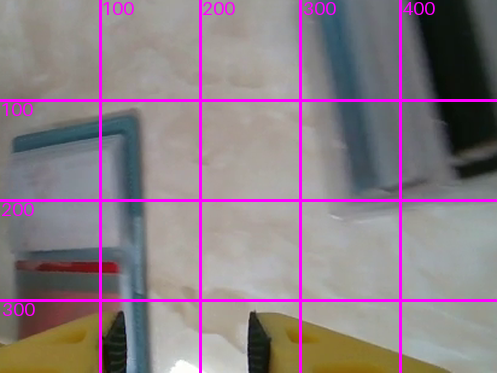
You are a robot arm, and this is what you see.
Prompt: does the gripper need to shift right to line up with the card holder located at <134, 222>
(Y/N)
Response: N.

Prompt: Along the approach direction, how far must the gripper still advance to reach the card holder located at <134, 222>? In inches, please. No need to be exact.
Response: Roughly 6 in.

